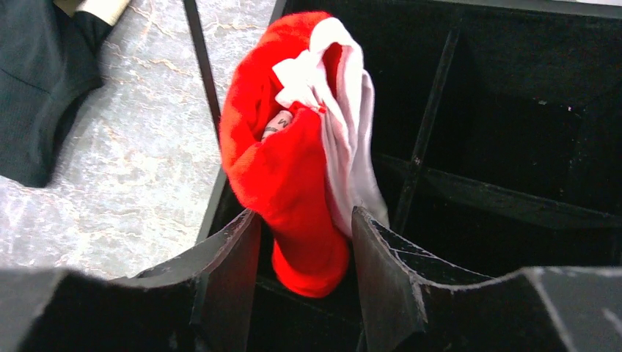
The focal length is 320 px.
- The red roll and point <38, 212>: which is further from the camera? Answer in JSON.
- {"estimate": "point <38, 212>"}
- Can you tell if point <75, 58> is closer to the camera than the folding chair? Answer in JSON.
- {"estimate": null}
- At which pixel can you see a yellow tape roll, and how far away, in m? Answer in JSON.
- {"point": null, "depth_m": null}
